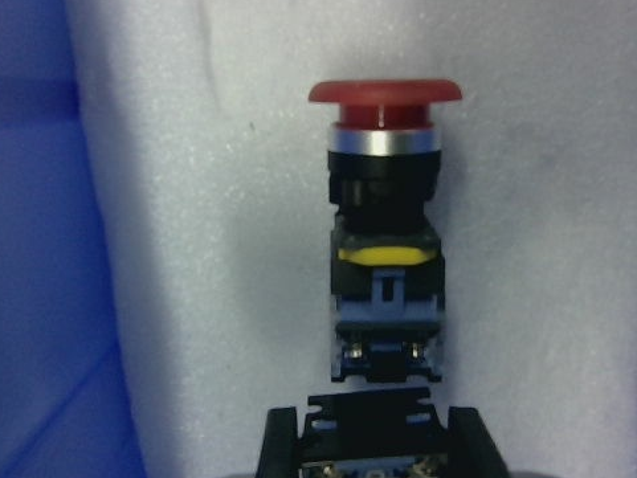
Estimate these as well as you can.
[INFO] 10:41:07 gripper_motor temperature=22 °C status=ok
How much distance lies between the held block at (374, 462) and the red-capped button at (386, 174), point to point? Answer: 7.0 cm.
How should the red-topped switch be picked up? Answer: Grip it gently by its body from the sides, without pressing on the red cap.
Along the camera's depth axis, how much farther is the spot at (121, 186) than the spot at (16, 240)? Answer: 4.3 cm.
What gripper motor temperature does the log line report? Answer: The log line reports a gripper motor temperature of 22 °C.
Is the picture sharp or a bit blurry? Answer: A bit blurry and grainy.
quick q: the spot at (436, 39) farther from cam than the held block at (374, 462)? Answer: Yes.
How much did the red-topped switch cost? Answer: Can't tell from the photo.
